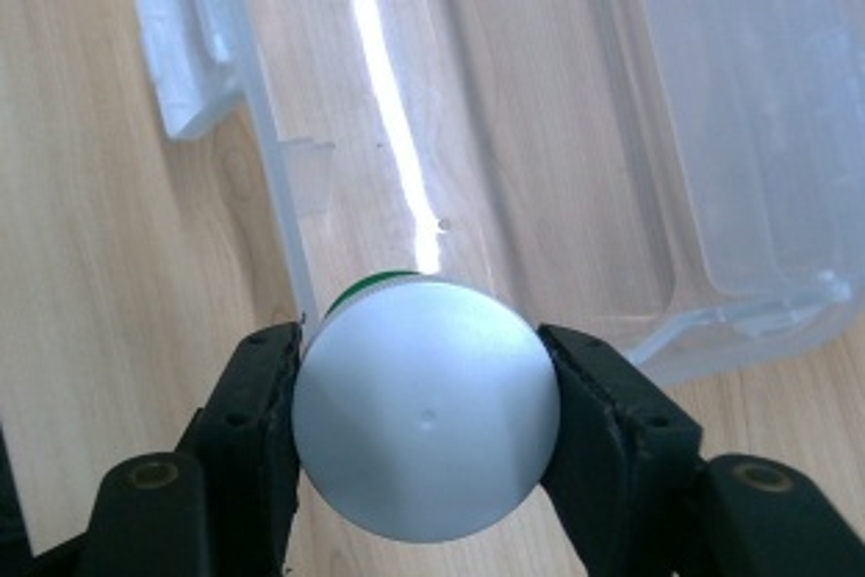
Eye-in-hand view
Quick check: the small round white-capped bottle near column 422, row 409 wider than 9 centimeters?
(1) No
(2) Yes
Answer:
1
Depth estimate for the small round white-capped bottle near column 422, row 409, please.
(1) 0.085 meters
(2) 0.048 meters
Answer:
1
